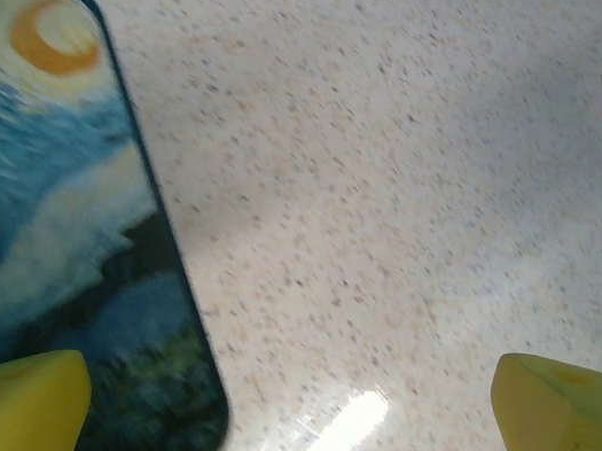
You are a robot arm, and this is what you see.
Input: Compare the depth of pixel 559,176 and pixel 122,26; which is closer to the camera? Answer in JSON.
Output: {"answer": "pixel 122,26"}
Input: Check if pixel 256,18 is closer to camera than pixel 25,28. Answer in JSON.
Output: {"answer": false}
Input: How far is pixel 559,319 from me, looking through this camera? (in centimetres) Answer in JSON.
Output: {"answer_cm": 27.5}
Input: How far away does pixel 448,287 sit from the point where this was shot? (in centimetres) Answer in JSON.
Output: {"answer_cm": 24.1}
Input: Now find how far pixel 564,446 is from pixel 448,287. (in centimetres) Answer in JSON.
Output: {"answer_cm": 17.1}
